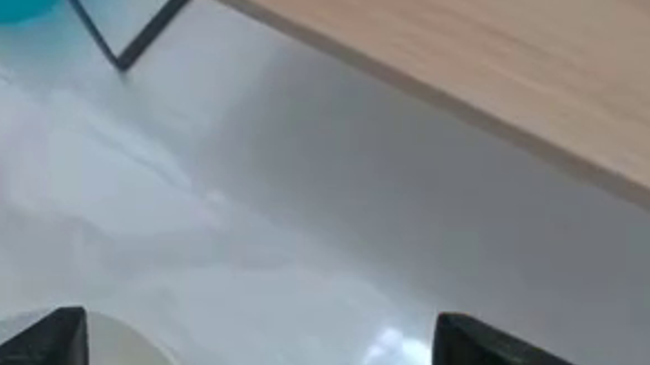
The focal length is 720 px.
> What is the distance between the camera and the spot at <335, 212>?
40.2 cm
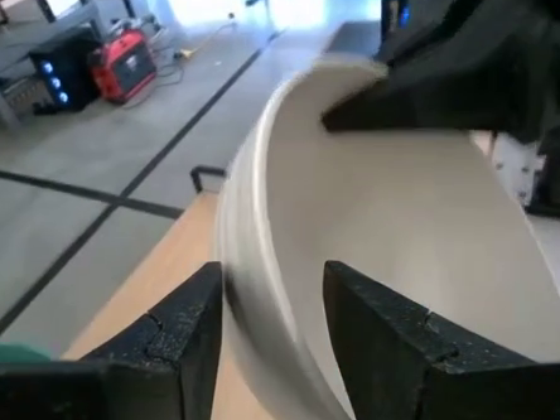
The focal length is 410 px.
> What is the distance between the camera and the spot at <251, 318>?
10.0 cm
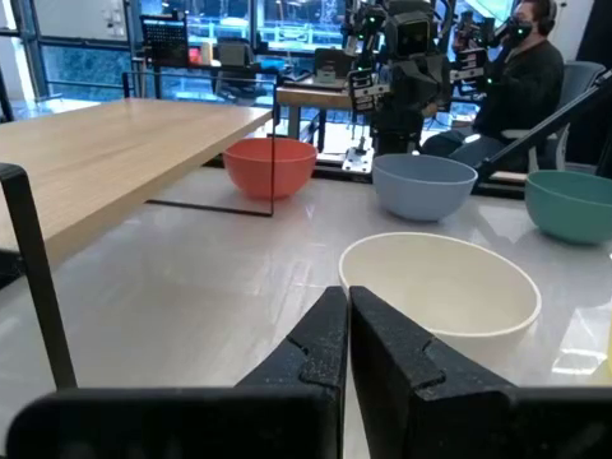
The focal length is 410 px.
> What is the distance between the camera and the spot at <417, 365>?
6.5 cm
